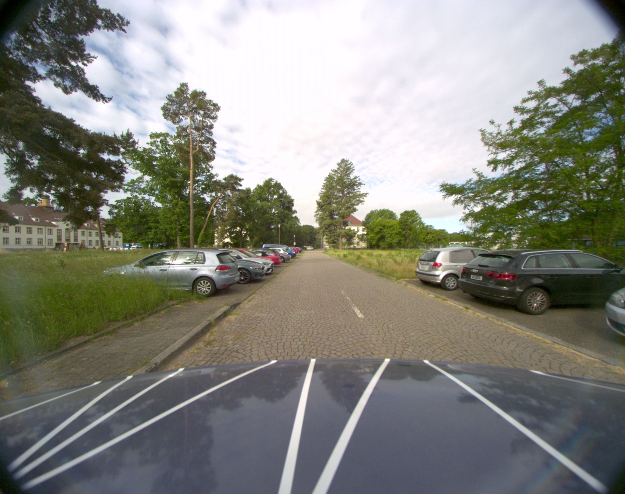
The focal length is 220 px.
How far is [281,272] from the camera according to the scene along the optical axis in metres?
14.7

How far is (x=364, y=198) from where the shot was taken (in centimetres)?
6585

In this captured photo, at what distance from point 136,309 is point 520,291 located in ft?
27.0

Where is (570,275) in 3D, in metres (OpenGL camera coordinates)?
(5.81, -0.59, -4.97)

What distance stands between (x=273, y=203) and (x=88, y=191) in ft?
236

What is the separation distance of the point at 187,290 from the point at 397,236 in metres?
61.5

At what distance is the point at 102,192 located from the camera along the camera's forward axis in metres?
7.05

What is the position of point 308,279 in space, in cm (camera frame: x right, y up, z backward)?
(-26, -154, -1109)

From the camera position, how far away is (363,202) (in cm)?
7079

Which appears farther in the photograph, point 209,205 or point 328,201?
point 328,201

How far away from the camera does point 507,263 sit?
5202 mm

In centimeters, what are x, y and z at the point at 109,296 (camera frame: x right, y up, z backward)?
(-371, -85, -398)

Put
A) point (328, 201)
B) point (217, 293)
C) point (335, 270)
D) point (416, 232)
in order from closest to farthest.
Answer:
point (217, 293), point (335, 270), point (416, 232), point (328, 201)

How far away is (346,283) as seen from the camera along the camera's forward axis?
394 inches

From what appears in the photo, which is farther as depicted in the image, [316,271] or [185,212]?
[185,212]

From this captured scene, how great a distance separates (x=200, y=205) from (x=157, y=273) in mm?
55544

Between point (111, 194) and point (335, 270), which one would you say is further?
point (335, 270)

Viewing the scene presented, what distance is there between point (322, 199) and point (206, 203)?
33778 millimetres

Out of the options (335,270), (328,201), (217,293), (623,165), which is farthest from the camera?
(328,201)

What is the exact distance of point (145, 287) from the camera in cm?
531

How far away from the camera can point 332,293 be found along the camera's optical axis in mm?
7810

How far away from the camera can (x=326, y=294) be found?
776 cm

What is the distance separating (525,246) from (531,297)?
16.6ft
